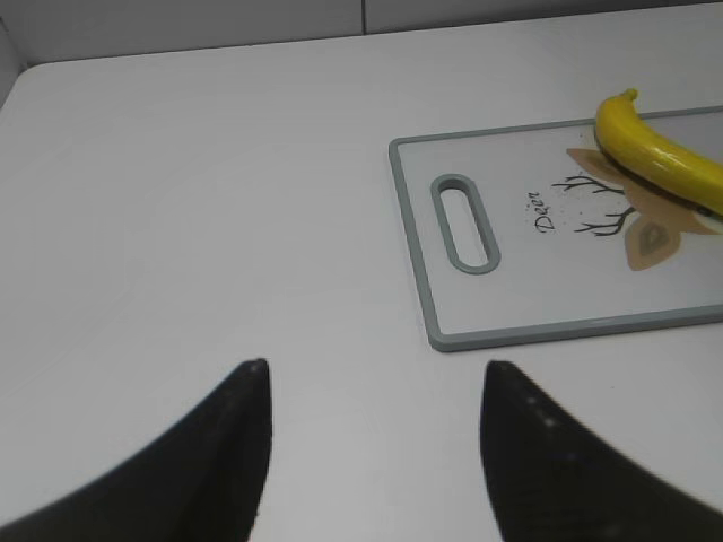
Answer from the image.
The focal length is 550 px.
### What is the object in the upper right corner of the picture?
It is a yellow banana, partly cut off by the picture's edge.

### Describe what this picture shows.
A yellow banana lies on a white cutting board with grey edges and a printed design, on a plain white surface, with two dark, blurry gripper fingers at the bottom of the view.

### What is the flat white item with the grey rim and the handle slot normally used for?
Cutting and chopping food on.

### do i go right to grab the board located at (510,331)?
Yep

